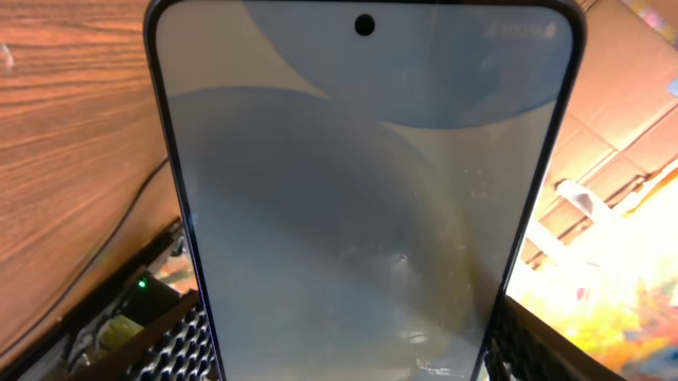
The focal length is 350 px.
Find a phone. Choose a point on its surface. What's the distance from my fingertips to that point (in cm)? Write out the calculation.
Where the fingertips would meet: at (336, 312), depth ≈ 9.5 cm
Phone: at (361, 114), depth ≈ 6.4 cm
Ahead = object depth - fingertip depth = 6.4 - 9.5 = -3.1 cm
Right of the fingertips ≈ 0.5 cm
Down from the fingertips ≈ -4.8 cm
Distance = sqrt(ahead^2 + right^2 + down^2) = sqrt((-3.1)^2 + 0.5^2 + (-4.8)^2) = 5.7 cm
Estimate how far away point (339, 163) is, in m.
0.068
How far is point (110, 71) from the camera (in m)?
0.221
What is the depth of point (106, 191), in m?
0.312
